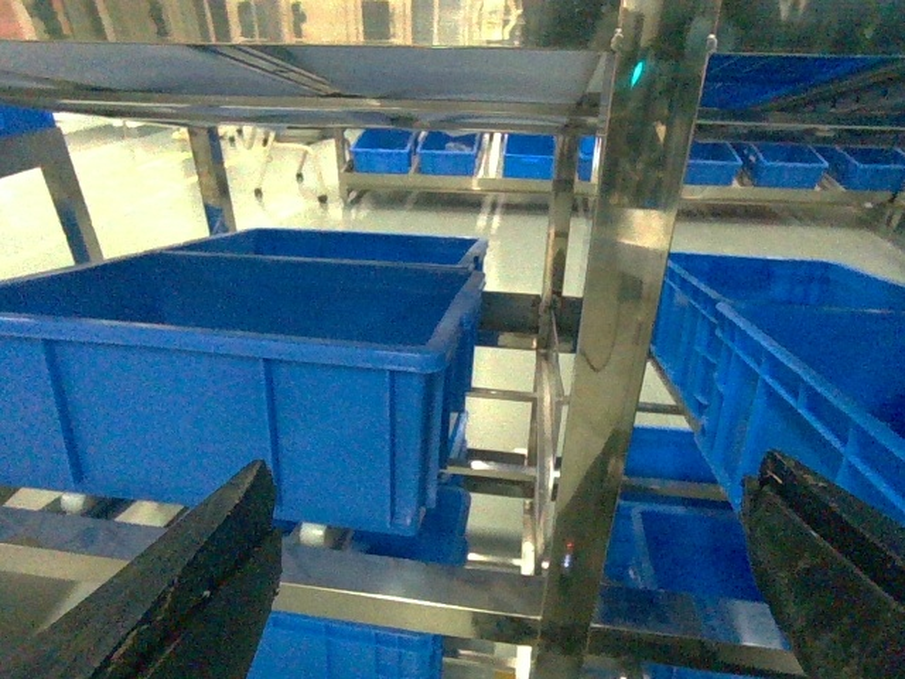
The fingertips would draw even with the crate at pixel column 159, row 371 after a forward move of three hundred twelve millimetres.
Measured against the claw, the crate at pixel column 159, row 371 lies left.
